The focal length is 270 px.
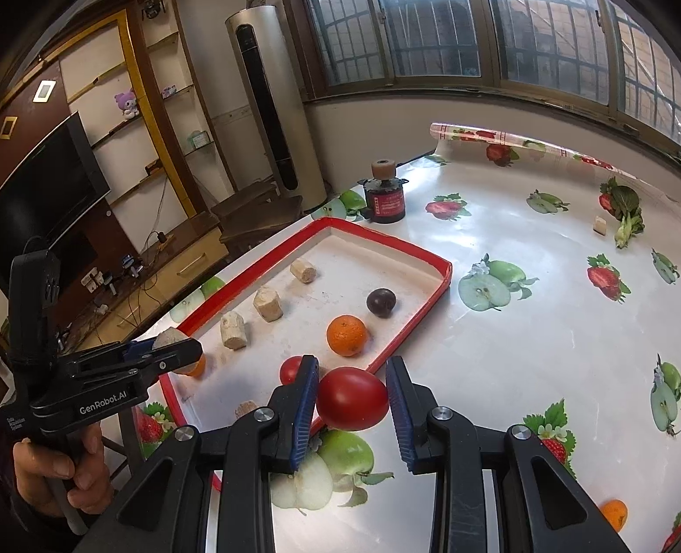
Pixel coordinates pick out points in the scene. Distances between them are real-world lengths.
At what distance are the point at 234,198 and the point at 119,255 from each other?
1047 millimetres

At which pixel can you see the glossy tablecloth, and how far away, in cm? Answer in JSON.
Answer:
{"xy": [540, 324], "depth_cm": 21.2}

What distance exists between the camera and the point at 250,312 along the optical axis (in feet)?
1.022

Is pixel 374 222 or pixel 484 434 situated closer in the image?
pixel 484 434

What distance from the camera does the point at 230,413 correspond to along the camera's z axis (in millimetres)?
216

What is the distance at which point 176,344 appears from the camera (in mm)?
169

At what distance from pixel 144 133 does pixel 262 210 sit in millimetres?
1225

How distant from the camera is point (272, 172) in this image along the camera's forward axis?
2108 millimetres

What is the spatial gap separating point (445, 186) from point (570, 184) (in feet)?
0.911

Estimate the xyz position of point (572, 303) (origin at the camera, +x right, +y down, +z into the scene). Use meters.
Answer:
(0.255, 0.025, 0.215)

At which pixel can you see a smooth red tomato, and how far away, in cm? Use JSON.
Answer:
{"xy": [352, 404], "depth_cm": 10.6}

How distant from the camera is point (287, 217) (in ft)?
3.696

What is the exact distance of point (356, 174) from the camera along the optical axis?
1.983 m

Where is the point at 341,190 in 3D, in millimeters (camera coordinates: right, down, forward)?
(8, -742, 2244)

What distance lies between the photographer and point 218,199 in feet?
6.462

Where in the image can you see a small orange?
(614, 513)

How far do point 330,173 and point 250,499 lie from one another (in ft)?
7.668

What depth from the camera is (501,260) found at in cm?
28.8

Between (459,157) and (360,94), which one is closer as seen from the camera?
(459,157)

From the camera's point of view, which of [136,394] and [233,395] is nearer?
[136,394]
